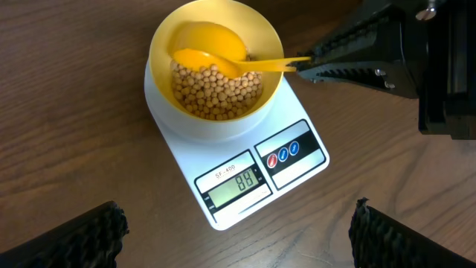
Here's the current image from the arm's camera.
Given the gripper's current pointing direction, how far ahead of the fingertips is the small round pale-yellow bowl seen at x=256, y=27, in millimeters? Tell me briefly.

185 mm in the pointing direction.

Report the distance the white flat digital scale seen at x=222, y=152 lies ahead of the fingertips along the gripper's heading. [millimeters] Tell me briefly.

149 mm or so.

What's the image-vertical offset of the small round pale-yellow bowl seen at x=256, y=27 from the gripper's line in the wrist camera, in millimeters? Answer in a sentence.

It's 63 mm up.

how much do i slide the jaws over and up or down so they're lined up on the yellow plastic scoop seen at x=208, y=58
[millimeters] Answer in a sentence.

Correction is 25 mm to the left and 40 mm up.

In order to align with the white flat digital scale seen at x=222, y=152, should the arm translate left or right? Tell me briefly.

Left.

Work out how far left or right the small round pale-yellow bowl seen at x=256, y=27 is from the claw. [millimeters] Tell me briefly.

Probably 17 mm to the right.

